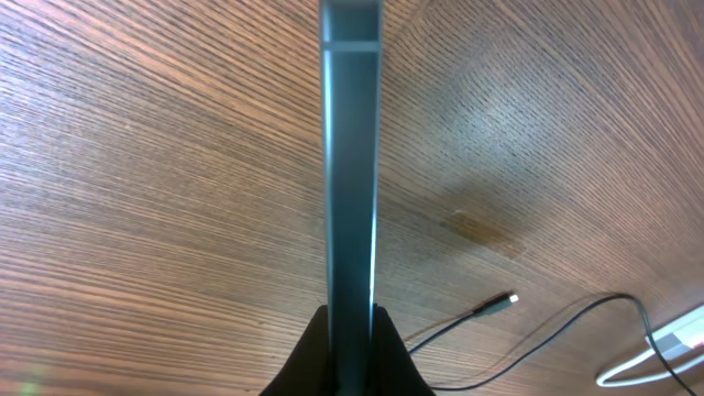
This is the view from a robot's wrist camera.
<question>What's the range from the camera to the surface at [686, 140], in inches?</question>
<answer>9.1</answer>
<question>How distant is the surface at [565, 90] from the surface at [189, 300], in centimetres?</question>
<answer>25.3</answer>
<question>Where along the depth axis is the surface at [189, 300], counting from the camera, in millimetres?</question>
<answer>228</answer>
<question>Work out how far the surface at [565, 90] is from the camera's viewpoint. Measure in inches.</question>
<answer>7.3</answer>
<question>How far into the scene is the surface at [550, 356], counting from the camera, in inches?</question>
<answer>16.8</answer>
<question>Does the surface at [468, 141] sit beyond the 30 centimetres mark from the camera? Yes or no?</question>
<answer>No.</answer>
